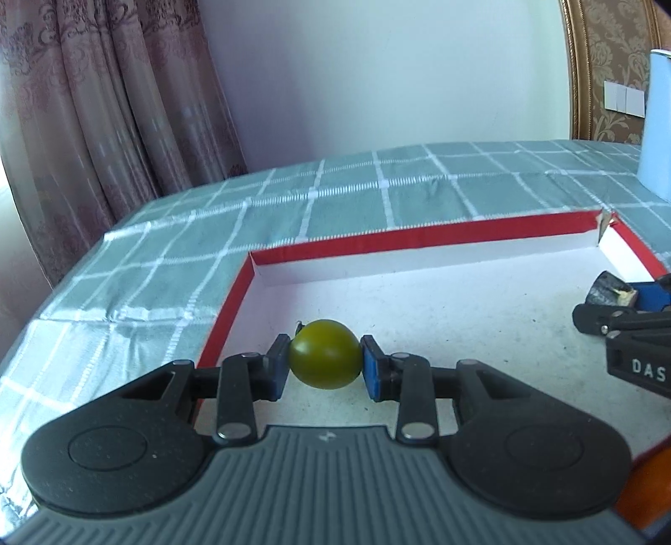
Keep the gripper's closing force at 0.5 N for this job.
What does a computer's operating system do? It manages the computer's hardware and lets other programs run on it.
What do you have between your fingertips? A small round green fruit
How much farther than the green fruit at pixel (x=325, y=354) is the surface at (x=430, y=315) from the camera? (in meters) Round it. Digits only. 0.07
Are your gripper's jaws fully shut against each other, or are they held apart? They are held apart, closed onto a round object between them.
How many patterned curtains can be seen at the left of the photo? There is one patterned curtain.
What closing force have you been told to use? 0.5 N
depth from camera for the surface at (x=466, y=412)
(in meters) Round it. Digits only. 0.07
